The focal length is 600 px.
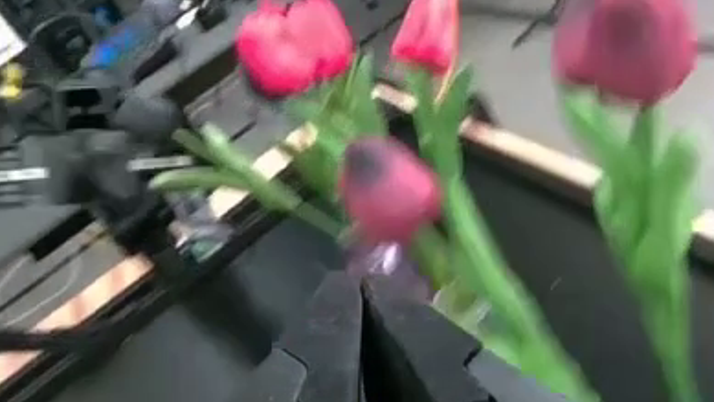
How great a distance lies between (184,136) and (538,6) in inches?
101.56

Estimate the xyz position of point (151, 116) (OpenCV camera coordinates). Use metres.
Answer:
(-0.180, -0.074, 0.507)

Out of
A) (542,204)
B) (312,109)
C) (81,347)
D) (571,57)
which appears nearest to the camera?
(571,57)

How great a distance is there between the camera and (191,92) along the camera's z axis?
3.391 feet

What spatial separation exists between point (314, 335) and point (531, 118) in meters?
2.226

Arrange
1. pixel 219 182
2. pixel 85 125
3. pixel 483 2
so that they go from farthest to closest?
pixel 483 2, pixel 85 125, pixel 219 182

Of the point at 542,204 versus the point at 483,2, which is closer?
the point at 542,204

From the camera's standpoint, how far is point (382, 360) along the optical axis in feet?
0.278

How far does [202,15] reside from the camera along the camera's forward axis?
1.143 metres

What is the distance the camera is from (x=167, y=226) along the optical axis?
752 mm

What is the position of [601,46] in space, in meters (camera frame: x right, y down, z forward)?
(0.080, -0.051, 0.200)

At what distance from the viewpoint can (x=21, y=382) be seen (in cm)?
76.0

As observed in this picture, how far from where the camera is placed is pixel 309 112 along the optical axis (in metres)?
0.361

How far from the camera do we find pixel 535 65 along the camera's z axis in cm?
242.3

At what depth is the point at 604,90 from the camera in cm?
20.6

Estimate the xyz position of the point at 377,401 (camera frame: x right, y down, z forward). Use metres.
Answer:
(0.003, 0.030, 0.090)

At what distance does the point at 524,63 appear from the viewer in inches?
97.11

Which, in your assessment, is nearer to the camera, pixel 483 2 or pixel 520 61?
pixel 520 61

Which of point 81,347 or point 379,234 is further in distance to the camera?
point 81,347

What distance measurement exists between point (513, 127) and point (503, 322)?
79.20 inches

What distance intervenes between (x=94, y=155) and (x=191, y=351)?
0.298 metres

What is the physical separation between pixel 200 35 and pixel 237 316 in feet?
2.109

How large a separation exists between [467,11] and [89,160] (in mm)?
2840
